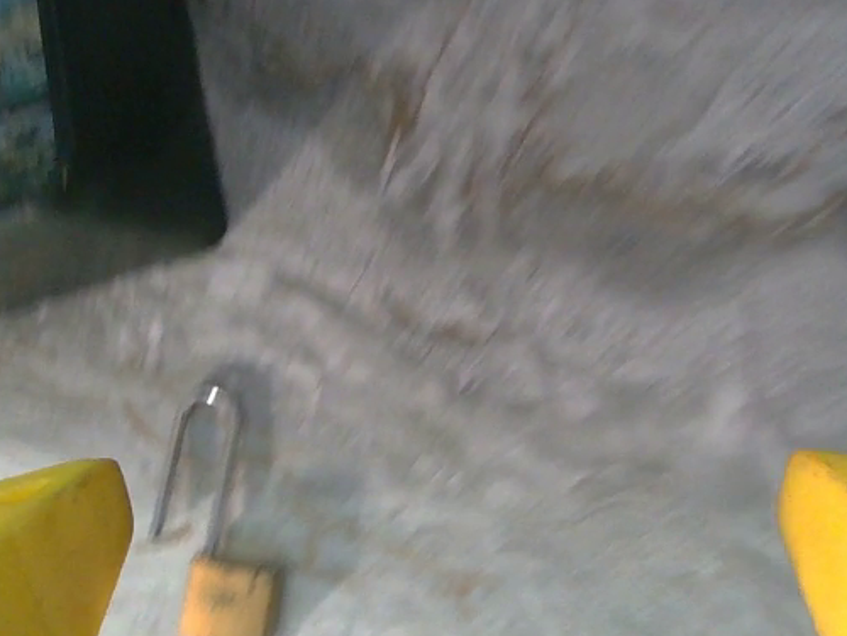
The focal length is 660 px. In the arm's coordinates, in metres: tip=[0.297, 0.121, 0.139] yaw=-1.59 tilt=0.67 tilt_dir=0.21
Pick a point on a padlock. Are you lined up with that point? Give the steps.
Padlock: at (232, 597)
Going straight down, the gripper lands at: (524, 426)
Offset right in the image: about -0.093 m
Offset up in the image: about -0.052 m
Image right, in the arm's axes = (cos(yaw), sin(yaw)) = (cos(-1.59), sin(-1.59)) = (-0.019, -1.000)
Image up, in the arm's axes = (-sin(yaw), cos(yaw)) = (1.000, -0.019)
Move = offset right * image right + offset up * image up = -0.093 * (-0.019, -1.000) + (-0.052) * (1.000, -0.019) = (-0.050, 0.094) m
Goal = tip + move = (0.297, 0.121) + (-0.050, 0.094) = (0.247, 0.215) m
Length of the move = sqrt((-0.050)^2 + 0.094^2) = 0.106 m
Lined up (within 0.02 m)? 0.106 >= 0.02, so no
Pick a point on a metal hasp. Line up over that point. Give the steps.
Metal hasp: at (214, 397)
Going straight down, the gripper lands at: (524, 426)
Offset right in the image: about -0.109 m
Offset up in the image: about 0.010 m
Image right, in the arm's axes = (cos(yaw), sin(yaw)) = (cos(-1.59), sin(-1.59)) = (-0.019, -1.000)
Image up, in the arm's axes = (-sin(yaw), cos(yaw)) = (1.000, -0.019)
Move = offset right * image right + offset up * image up = -0.109 * (-0.019, -1.000) + 0.010 * (1.000, -0.019) = (0.012, 0.109) m
Goal = tip + move = (0.297, 0.121) + (0.012, 0.109) = (0.309, 0.230) m
Length of the move = sqrt(0.012^2 + 0.109^2) = 0.110 m
Lined up before moving (within 0.02 m)? 0.110 >= 0.02, so no
